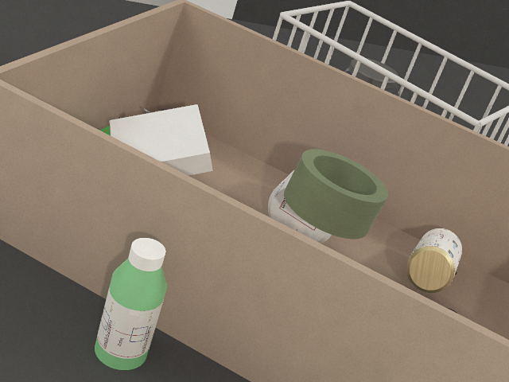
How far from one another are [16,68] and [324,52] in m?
0.87

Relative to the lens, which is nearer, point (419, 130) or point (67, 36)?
point (419, 130)

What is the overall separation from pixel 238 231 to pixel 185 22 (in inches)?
18.79

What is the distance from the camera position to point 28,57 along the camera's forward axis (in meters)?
0.84

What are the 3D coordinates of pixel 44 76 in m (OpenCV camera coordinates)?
(-0.223, -0.122, 0.866)

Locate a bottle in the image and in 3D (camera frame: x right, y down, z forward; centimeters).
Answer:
(132, 306), at (-10.6, 10.0, 70.8)

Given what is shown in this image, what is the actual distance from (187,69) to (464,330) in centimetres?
61.1

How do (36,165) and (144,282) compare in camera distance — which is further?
(36,165)

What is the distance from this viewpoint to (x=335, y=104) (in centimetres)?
106.5

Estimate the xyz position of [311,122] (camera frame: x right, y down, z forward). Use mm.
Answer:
(76, -91, 1090)

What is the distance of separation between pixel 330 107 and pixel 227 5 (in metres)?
2.25

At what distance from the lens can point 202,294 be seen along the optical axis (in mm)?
766

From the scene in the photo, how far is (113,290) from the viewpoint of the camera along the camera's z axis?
2.339 ft

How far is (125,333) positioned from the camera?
72.4 centimetres

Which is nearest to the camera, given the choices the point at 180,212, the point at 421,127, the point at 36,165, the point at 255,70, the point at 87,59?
the point at 180,212

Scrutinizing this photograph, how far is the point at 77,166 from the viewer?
0.77 m

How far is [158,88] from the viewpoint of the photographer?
1.15 m

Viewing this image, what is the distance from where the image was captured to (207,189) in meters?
0.72
